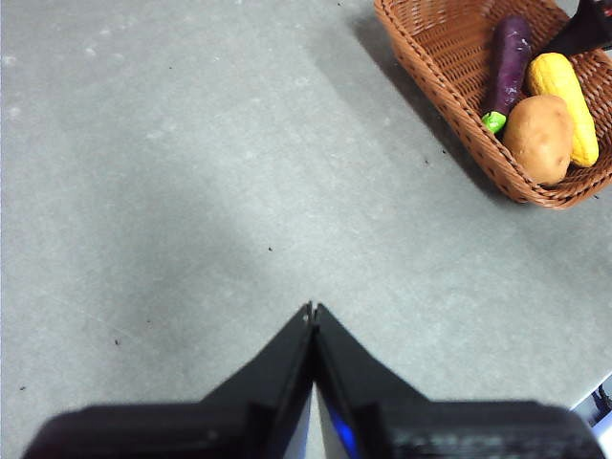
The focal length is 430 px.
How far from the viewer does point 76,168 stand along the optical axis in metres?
0.419

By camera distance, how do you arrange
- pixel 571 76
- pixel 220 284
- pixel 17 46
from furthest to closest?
1. pixel 17 46
2. pixel 571 76
3. pixel 220 284

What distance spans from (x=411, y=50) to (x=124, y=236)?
1.060 ft

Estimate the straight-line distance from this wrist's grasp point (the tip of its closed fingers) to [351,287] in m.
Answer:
0.263

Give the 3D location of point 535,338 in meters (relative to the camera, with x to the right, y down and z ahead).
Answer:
(0.197, 0.096, 0.388)

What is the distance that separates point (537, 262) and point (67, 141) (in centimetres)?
47.4

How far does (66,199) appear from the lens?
40.4 centimetres

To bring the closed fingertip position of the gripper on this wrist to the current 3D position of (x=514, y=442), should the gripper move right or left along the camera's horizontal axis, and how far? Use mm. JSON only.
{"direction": "right", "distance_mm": 24}

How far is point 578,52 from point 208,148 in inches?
15.70

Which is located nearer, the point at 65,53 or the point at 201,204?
the point at 201,204

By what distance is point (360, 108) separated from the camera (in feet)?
1.574

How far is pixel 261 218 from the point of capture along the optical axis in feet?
1.356

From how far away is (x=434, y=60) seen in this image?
0.499 meters

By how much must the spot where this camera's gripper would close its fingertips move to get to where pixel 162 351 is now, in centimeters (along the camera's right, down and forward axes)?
(-12.3, 7.2, 22.2)

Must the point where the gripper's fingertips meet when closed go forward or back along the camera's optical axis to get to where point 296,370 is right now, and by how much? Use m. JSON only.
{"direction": "back", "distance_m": 0.039}

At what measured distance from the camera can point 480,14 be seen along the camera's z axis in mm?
546

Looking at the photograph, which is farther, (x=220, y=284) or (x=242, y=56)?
(x=242, y=56)

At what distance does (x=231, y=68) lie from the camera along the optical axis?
0.491 meters

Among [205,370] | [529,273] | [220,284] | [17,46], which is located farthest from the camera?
[17,46]

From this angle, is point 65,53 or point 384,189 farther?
point 65,53

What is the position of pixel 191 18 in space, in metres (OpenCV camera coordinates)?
(-0.145, -0.252, 0.519)

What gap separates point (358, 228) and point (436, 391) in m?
0.158

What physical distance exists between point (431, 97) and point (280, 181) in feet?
0.578

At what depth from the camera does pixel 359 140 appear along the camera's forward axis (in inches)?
18.15

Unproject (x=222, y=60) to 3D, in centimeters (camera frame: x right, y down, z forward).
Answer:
(-10.4, -19.3, 49.5)

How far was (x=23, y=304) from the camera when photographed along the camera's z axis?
1.183 ft

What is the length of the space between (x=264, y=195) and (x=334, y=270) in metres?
0.101
